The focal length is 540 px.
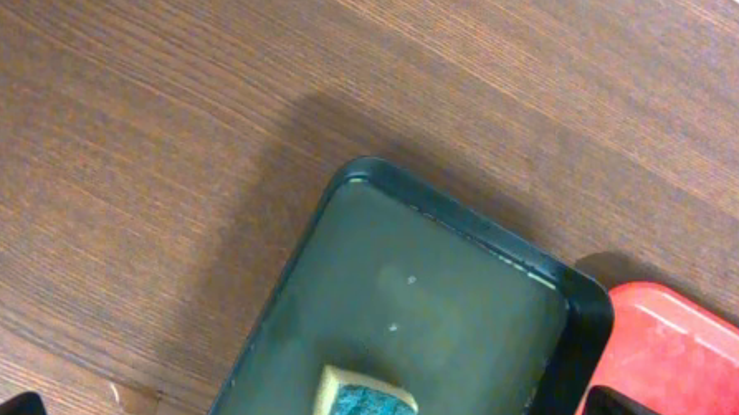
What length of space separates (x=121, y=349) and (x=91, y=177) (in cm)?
10.2

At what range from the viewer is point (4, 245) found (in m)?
0.285

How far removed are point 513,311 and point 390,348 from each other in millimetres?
84

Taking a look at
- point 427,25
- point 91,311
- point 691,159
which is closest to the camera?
point 91,311

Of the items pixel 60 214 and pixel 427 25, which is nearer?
pixel 60 214

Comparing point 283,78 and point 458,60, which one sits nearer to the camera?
point 283,78

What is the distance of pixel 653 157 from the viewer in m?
0.393

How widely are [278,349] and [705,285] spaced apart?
0.981ft

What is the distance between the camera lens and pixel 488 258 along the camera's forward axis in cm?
35.0

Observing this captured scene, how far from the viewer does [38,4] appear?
0.304 meters

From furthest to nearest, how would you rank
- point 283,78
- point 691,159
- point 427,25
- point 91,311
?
point 691,159
point 427,25
point 283,78
point 91,311

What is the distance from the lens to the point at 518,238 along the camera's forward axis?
31.7 cm

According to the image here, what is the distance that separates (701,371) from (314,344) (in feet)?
0.879

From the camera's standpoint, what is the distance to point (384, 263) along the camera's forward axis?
33.3 centimetres

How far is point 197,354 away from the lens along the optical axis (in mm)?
304

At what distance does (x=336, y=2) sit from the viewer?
0.348 meters

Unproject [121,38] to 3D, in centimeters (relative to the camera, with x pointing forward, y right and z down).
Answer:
(31.3, -14.9, -10.2)

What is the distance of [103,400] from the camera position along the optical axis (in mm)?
289

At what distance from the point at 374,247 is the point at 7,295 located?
21.4 centimetres

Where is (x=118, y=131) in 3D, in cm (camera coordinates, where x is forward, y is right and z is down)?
(30.7, -14.9, -4.5)

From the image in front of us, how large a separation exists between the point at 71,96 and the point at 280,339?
189 millimetres

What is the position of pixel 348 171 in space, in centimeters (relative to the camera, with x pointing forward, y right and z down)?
(30.8, -1.3, -2.0)

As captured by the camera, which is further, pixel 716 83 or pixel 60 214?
pixel 716 83
